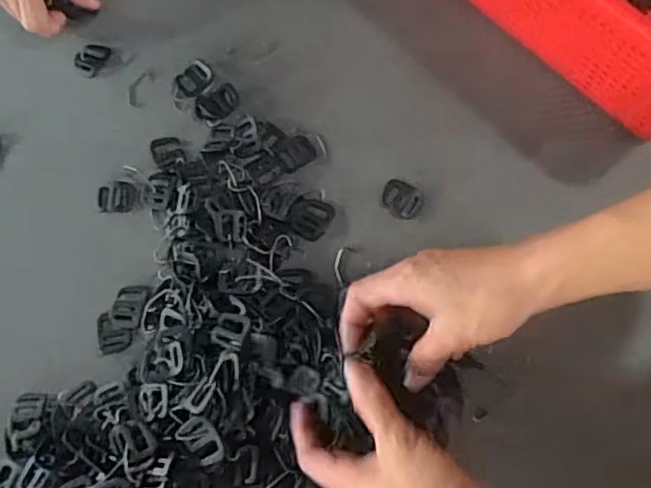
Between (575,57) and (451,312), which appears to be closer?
(451,312)

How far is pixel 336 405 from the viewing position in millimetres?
413

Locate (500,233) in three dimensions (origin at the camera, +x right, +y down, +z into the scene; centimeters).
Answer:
(13.7, -0.8, 49.4)

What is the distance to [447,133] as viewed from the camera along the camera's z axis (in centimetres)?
52.1

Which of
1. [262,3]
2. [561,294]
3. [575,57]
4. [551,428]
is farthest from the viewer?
[262,3]

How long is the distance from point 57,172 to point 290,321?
242 millimetres

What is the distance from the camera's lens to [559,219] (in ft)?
1.61

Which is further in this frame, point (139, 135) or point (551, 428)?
point (139, 135)

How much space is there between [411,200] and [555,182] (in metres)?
0.12

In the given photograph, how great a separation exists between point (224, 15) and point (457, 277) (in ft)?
1.14

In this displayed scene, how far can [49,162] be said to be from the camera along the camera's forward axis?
0.53m

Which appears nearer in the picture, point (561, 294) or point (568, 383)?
point (561, 294)

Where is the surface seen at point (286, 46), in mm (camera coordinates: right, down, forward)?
(-34, -173, 555)

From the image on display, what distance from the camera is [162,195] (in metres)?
0.51

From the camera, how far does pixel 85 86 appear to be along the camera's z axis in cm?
55.0

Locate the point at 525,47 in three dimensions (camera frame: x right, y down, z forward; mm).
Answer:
(169, -166, 536)

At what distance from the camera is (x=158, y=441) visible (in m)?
0.43

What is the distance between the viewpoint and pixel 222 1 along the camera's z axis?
566 millimetres

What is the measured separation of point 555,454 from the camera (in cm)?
43.7

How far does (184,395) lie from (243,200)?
0.15 metres

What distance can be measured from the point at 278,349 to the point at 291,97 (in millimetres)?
220

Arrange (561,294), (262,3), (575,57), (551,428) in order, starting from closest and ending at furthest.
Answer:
1. (561,294)
2. (551,428)
3. (575,57)
4. (262,3)

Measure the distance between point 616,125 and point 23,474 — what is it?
515 millimetres
